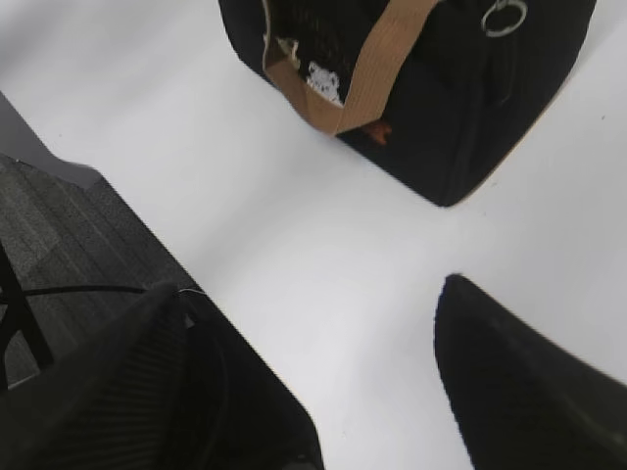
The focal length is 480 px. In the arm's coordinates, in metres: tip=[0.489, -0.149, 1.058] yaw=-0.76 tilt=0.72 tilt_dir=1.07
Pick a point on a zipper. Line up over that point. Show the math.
Zipper: pixel (502, 16)
Going straight down, the gripper lands at: (380, 336)
Gap right in the picture ~ 0.082 m
Gap up in the picture ~ 0.166 m
Picture right, in the arm's axes = (cos(yaw), sin(yaw)) = (cos(-0.76), sin(-0.76)) = (0.725, -0.689)
Picture up, in the arm's axes = (-sin(yaw), cos(yaw)) = (0.689, 0.725)
Move = gap right * picture right + gap up * picture up = 0.082 * (0.725, -0.689) + 0.166 * (0.689, 0.725) = (0.174, 0.064) m
Goal = tip + move = (0.489, -0.149) + (0.174, 0.064) = (0.663, -0.085) m
Length of the move = sqrt(0.174**2 + 0.064**2) = 0.185 m
Lined up before moving (within 0.02 m)? 0.185 >= 0.02, so no
